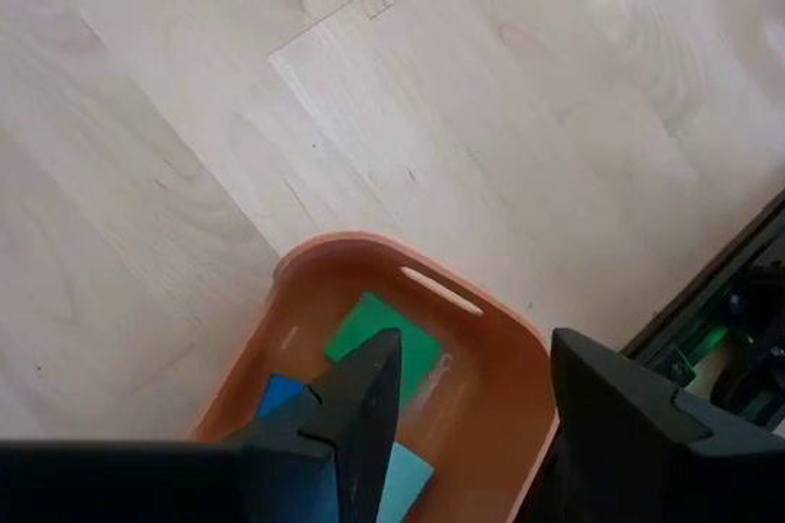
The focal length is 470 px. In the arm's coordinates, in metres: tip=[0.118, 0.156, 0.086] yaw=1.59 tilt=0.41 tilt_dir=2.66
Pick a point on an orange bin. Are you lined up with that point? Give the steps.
Orange bin: pixel (502, 342)
Where the gripper would land: (412, 305)
Offset right in the image ≈ 0.032 m
Offset up in the image ≈ -0.013 m
Image right, in the arm's axes = (cos(yaw), sin(yaw)) = (cos(1.59), sin(1.59)) = (-0.019, 1.000)
Image up, in the arm's axes = (-sin(yaw), cos(yaw)) = (-1.000, -0.019)
Move = offset right × image right + offset up × image up = 0.032 × (-0.019, 1.000) + (-0.013) × (-1.000, -0.019) = (0.012, 0.032) m
New position = tip + move = (0.118, 0.156) + (0.012, 0.032) = (0.130, 0.188) m
Distance to move = √(0.012² + 0.032²) = 0.034 m
Lined up (within 0.02 m)? 0.034 ≥ 0.02, so no
